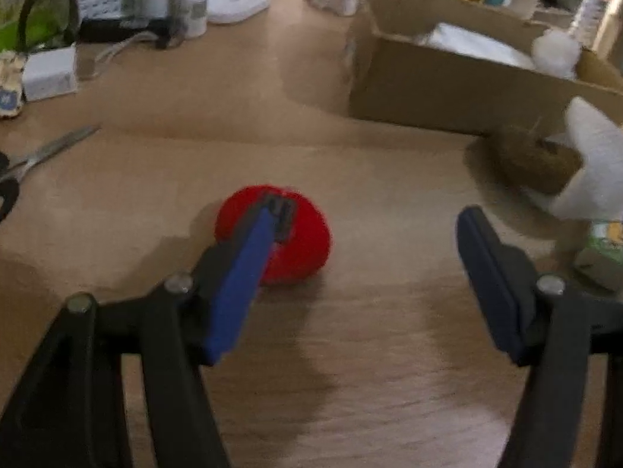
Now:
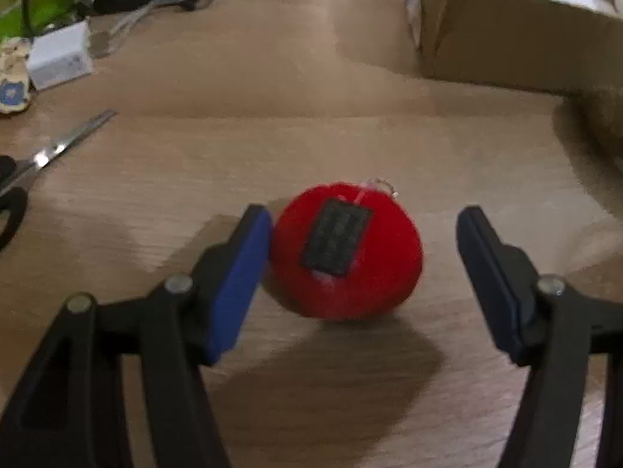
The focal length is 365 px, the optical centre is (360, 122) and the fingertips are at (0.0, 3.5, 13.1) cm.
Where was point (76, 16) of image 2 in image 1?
[62, 41]
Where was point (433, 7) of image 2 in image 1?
[363, 60]
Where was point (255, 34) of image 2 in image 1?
[217, 73]
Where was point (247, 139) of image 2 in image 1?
[206, 159]
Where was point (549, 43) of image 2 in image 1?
[459, 90]
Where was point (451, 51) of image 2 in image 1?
[374, 96]
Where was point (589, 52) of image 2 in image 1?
[498, 97]
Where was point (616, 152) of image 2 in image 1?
[521, 180]
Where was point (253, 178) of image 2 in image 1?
[209, 191]
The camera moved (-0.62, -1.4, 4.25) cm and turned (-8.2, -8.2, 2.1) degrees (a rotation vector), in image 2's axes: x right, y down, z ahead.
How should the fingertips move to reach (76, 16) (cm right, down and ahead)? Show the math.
In image 1: (62, 41)
Lens distortion: too large to triangulate
Estimated depth ~ 20.2 cm
Right of the camera ~ -21.2 cm
Down from the camera ~ -7.9 cm
From the fingertips = (right, down, depth) - fingertips = (-21.2, -7.9, 20.2) - (0.0, 3.5, 13.1) = (-21.2, -11.4, 7.1) cm
Would closing now pinch that exact spot? no
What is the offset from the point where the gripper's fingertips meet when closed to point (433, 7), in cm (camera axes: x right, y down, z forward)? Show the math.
In image 1: (363, 60)
Lens distortion: too large to triangulate
Estimated depth ~ 18.9 cm
Right of the camera ~ 4.0 cm
Down from the camera ~ -6.2 cm
From the fingertips = (right, down, depth) - fingertips = (4.0, -6.2, 18.9) - (0.0, 3.5, 13.1) = (4.0, -9.7, 5.8) cm
Would closing now pinch that exact spot? no
